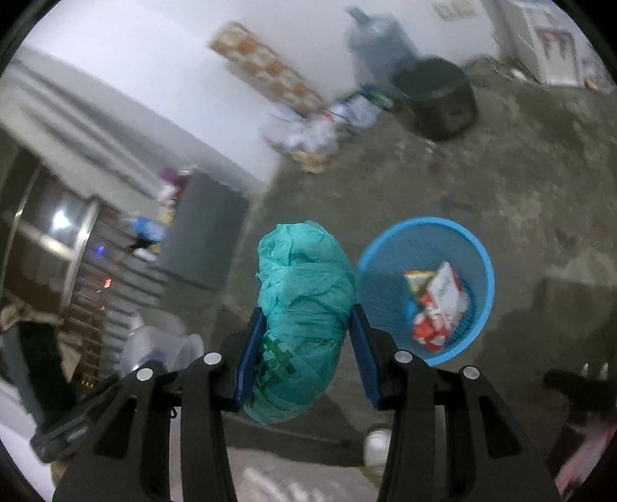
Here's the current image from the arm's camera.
Operator: I want the one farther from the camera, the point at column 350, row 119 or the point at column 435, row 97. Reply in plain English.
Robot: Between the point at column 350, row 119 and the point at column 435, row 97, the one lying at greater depth is the point at column 350, row 119.
Operator: How far are the point at column 350, row 119 and the point at column 474, row 359 from each other? Reply in plain English.
Robot: The distance from the point at column 350, row 119 to the point at column 474, row 359 is 1012 mm.
Operator: Could you estimate how far the point at column 452, row 287 is from the camera? Reply in plain English.
Robot: By my estimate, the point at column 452, row 287 is 366 mm from the camera.
Operator: depth check: the point at column 380, row 178 vs the point at column 161, row 203, which is farther
Reply in plain English.
Robot: In terms of distance to the camera, between the point at column 380, row 178 and the point at column 161, row 203 the larger belongs to the point at column 161, row 203.
